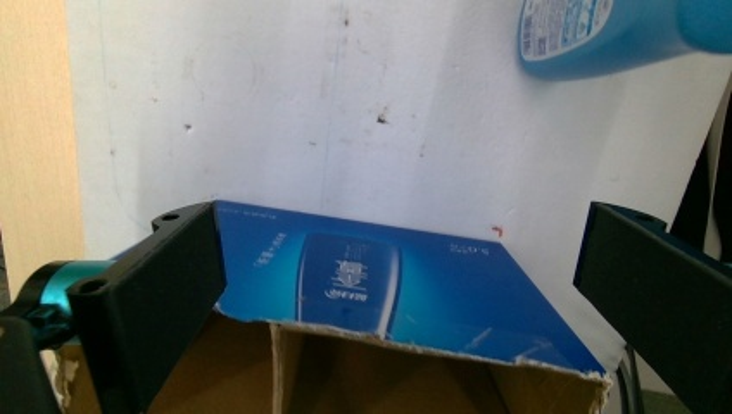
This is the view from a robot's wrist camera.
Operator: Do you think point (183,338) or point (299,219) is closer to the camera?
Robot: point (183,338)
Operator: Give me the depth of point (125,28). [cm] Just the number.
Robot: 28.2
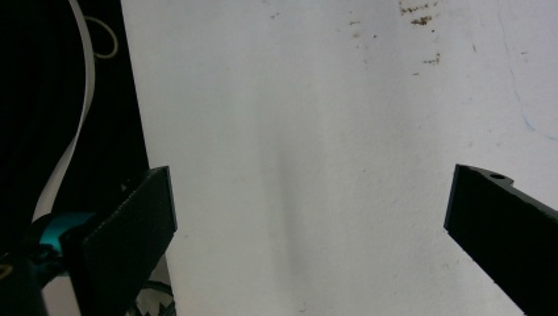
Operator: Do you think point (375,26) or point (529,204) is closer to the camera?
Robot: point (529,204)
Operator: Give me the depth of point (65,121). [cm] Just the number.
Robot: 29.9
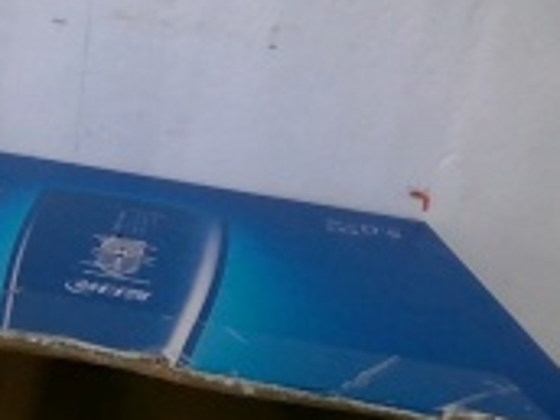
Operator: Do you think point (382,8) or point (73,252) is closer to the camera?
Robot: point (73,252)
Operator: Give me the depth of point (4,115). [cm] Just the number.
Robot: 28.8
